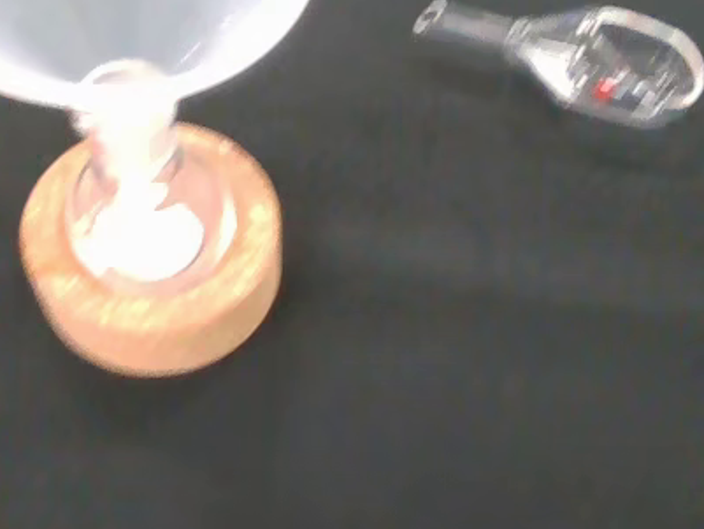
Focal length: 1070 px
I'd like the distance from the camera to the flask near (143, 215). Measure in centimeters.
about 31.7 centimeters
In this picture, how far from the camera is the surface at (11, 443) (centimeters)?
about 32.6 centimeters
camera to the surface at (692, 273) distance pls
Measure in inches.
about 14.7 inches
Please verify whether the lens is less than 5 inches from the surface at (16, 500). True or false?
false
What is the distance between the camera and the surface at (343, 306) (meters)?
about 0.358 meters
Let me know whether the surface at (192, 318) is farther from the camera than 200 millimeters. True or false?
true
